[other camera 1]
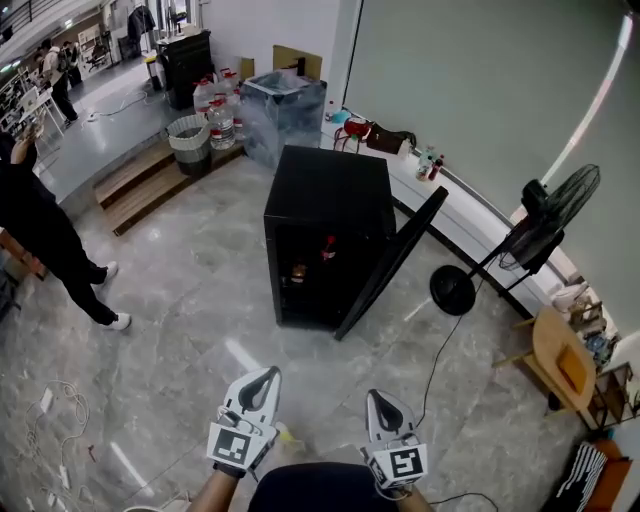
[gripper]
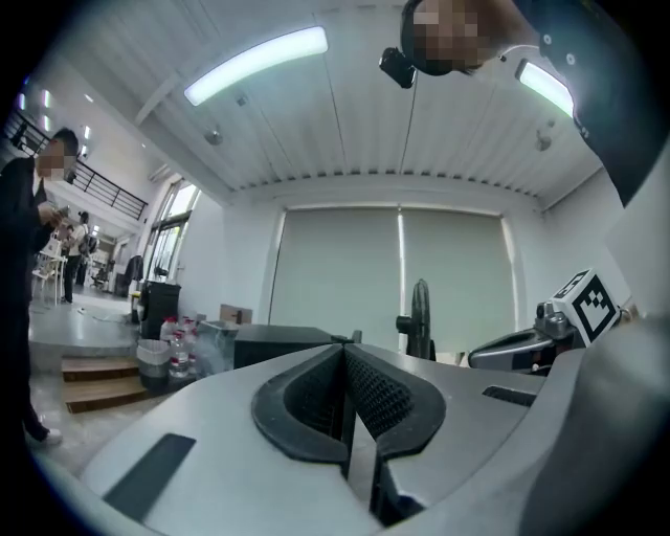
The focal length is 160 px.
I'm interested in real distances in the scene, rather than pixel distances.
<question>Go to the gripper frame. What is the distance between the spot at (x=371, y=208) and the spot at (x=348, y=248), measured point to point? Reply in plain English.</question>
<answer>approx 2.3 feet</answer>
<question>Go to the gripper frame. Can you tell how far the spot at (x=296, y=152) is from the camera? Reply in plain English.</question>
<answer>Close to 5.6 feet.</answer>
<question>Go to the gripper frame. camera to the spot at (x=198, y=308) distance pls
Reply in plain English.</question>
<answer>Close to 6.7 feet.</answer>
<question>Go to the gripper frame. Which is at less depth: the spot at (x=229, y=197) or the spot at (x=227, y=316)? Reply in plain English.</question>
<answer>The spot at (x=227, y=316) sits closer.</answer>
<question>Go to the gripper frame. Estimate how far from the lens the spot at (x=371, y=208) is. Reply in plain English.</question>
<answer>Depth: 7.2 feet.</answer>
